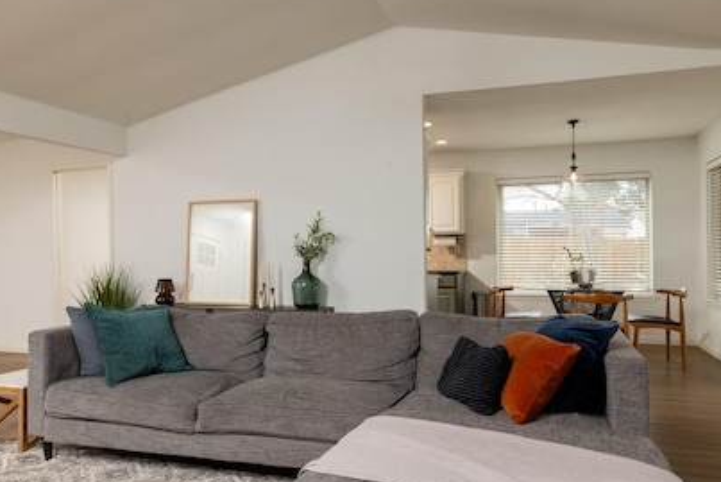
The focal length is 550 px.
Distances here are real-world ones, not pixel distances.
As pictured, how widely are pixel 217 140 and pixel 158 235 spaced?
3.47 ft

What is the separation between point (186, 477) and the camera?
2.74 meters

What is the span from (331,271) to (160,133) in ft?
7.07

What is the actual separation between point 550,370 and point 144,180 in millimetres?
4285

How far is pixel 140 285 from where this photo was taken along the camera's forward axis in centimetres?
519

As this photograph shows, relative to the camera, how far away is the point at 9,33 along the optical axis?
355cm

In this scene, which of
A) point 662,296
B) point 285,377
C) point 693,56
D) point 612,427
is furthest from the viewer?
point 662,296

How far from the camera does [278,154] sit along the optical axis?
4.85m

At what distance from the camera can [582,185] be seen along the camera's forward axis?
22.3 ft

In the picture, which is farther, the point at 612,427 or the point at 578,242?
the point at 578,242

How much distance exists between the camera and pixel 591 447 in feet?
6.28

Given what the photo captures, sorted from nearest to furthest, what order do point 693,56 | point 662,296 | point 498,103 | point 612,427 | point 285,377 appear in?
point 612,427, point 285,377, point 693,56, point 498,103, point 662,296

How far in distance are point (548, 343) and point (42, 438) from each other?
279 cm

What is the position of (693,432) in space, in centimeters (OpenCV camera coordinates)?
(207, 119, 334)

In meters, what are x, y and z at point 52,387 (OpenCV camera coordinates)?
(-1.70, 0.82, 3.01)

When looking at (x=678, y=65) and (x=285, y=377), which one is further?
(x=678, y=65)

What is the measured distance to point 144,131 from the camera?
530cm

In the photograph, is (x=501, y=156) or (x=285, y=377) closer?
(x=285, y=377)

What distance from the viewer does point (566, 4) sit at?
3568 millimetres

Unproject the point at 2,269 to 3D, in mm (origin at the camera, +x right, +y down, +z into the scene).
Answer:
(-4340, 360, 6692)

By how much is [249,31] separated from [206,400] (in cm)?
272

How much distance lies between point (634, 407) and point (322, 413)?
1349mm

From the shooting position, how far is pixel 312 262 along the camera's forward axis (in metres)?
4.68
